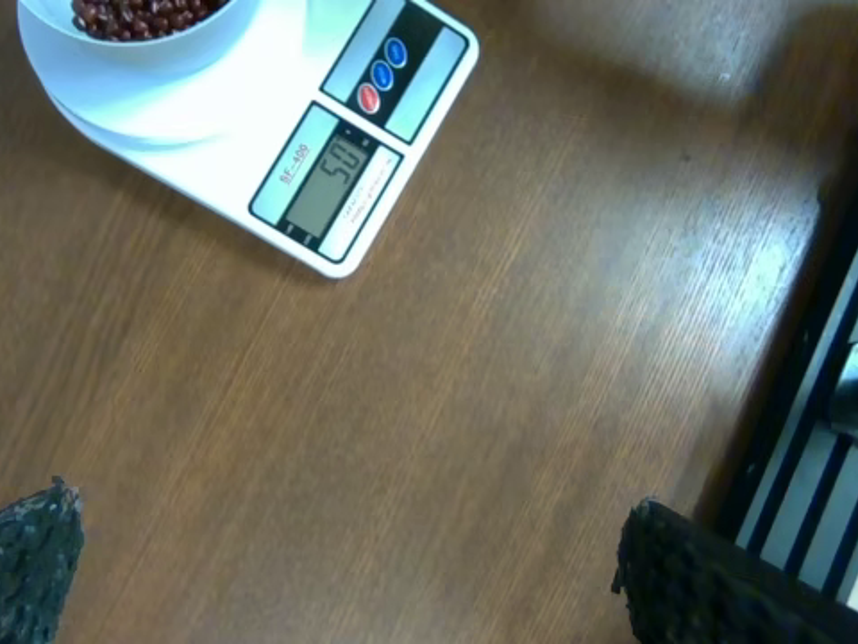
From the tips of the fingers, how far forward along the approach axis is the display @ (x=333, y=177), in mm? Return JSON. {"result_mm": 230}
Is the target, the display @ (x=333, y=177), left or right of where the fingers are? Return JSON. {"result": "left"}
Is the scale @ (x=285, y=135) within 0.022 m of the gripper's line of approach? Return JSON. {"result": false}
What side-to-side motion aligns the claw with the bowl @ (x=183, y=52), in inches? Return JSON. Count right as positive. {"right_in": -3.0}
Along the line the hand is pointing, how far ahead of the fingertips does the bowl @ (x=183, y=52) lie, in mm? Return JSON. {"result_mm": 205}
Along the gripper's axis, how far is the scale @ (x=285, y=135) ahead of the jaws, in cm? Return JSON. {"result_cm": 23.7}
